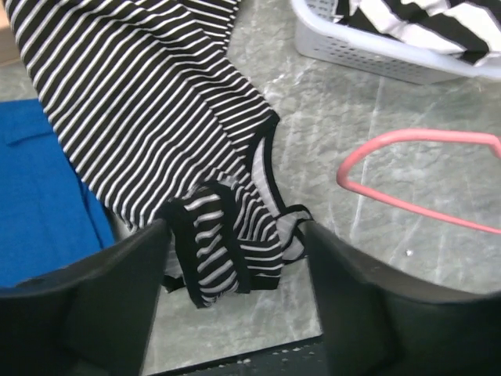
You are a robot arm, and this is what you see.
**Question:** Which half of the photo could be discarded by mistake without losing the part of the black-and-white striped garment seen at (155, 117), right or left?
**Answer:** Right.

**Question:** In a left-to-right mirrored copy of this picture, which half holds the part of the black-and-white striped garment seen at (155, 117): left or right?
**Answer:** Right.

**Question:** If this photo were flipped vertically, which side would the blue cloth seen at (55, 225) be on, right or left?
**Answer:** Left.

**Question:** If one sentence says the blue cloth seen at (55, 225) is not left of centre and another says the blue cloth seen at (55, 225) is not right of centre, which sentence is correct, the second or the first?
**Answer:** The second.

